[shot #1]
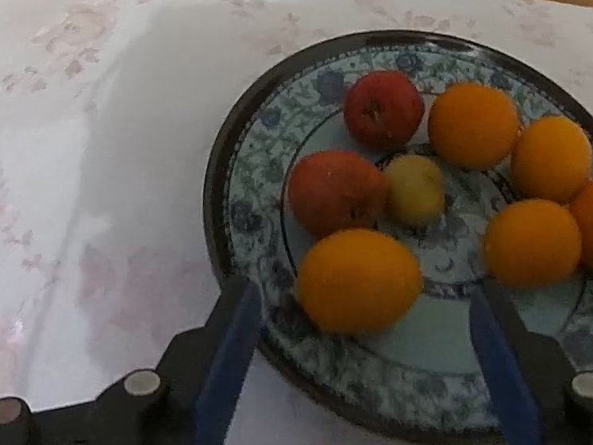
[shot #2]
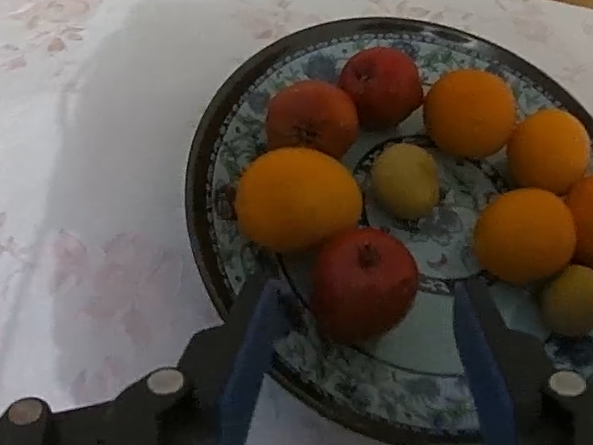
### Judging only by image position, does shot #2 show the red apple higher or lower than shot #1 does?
lower

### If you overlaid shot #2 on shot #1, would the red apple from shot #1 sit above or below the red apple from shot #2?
above

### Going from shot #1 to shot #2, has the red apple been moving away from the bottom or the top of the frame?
the top

